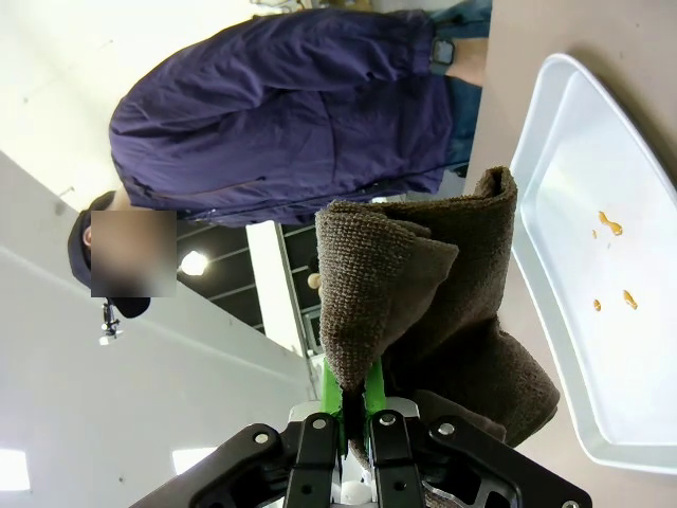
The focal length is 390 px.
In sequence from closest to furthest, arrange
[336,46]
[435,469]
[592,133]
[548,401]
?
[435,469] → [548,401] → [592,133] → [336,46]

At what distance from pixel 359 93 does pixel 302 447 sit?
2.041 feet

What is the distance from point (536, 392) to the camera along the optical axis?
5.99 inches

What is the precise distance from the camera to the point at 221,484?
3.26 inches

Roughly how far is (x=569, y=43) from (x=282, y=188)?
1.772 ft

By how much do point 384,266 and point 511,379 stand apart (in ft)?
0.292

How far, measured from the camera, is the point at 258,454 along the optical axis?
0.092m

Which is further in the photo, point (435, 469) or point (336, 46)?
point (336, 46)

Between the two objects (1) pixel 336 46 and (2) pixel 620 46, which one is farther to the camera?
(1) pixel 336 46

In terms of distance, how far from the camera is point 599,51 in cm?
23.1

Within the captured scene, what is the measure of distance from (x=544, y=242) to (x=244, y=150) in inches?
19.69

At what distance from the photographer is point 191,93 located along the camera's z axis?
57.3 cm

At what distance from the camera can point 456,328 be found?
5.68 inches

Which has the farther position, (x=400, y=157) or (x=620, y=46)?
(x=400, y=157)

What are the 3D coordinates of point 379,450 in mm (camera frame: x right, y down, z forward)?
(12, 47, 91)

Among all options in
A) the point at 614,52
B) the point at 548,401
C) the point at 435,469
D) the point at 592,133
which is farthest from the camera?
the point at 592,133

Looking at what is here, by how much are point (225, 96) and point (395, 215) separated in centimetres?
55.9

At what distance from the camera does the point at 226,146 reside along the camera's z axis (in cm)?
63.3

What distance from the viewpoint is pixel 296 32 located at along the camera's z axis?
51.6 centimetres

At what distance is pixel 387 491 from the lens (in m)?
0.075

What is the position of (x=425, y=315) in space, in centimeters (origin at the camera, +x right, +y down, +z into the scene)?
(3.4, 1.8, 13.8)

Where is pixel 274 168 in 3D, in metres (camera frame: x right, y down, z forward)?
(-0.103, -0.173, 0.667)

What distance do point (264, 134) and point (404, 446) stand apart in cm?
61.9
